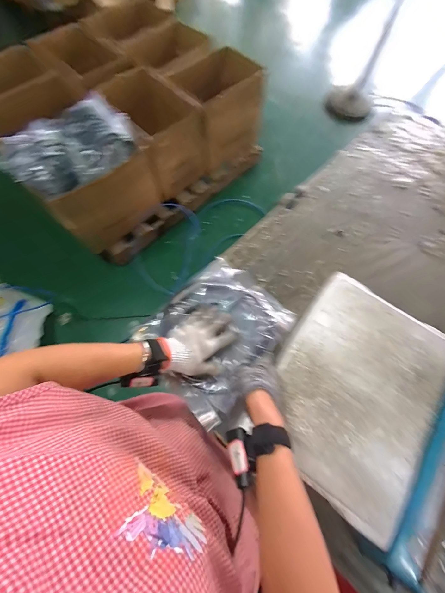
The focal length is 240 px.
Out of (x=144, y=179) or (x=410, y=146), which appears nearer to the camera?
(x=410, y=146)

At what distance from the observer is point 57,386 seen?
0.873 feet

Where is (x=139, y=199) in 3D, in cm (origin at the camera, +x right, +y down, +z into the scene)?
(-42.0, -49.1, 124.0)

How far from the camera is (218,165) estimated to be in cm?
172.3

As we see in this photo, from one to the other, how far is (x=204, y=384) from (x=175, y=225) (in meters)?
1.257

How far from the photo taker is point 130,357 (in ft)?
1.269

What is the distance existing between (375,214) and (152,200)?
1067 mm

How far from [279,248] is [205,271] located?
21.3 centimetres

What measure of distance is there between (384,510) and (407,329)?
32.9 cm

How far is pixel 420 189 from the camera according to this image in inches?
29.63

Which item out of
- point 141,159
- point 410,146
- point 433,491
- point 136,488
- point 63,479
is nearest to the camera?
point 63,479

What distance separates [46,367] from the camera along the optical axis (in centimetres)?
31.2

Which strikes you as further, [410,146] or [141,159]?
[141,159]

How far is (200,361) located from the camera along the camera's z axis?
475mm

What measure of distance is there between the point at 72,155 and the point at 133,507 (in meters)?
1.253

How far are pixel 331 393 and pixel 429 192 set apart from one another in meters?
0.714

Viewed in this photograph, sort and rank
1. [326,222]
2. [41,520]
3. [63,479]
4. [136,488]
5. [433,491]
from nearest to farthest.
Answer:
[41,520], [63,479], [136,488], [433,491], [326,222]

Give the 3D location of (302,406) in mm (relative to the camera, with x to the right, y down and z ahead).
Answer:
(150, 206, 456)

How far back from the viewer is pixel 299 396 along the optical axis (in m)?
0.460

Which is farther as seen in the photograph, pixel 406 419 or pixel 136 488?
pixel 406 419

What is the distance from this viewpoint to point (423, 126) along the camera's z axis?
0.861m

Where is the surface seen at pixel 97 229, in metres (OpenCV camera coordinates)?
(-0.636, -0.341, 1.247)

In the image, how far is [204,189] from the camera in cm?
155.6
